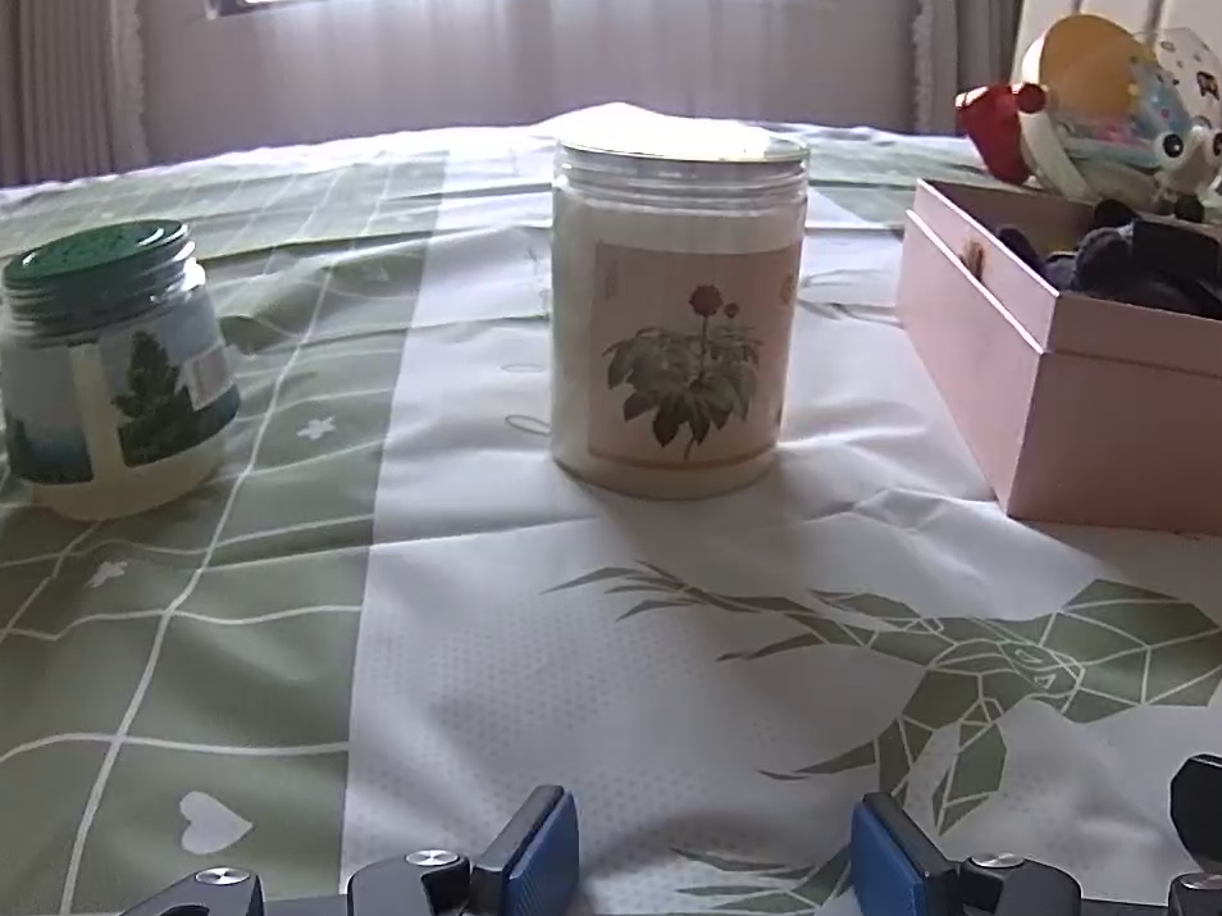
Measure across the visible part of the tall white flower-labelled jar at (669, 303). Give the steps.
Actual size ~ 6.9 cm
Edges: (551, 295), (794, 312)
Apparent size = sqrt((794 - 551)**2 + (312 - 295)**2) = 244 px
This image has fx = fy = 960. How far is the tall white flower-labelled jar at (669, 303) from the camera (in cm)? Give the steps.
Distance from the camera = focal length * actual size / apparent size = 960 * 6.9 / 244 = 27.1 cm
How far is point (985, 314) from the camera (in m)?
0.29
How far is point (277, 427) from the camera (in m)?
0.31
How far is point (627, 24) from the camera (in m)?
1.89
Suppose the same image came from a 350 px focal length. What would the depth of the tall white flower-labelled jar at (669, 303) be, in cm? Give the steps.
Distance from the camera = focal length * actual size / apparent size = 350 * 6.9 / 244 = 9.9 cm
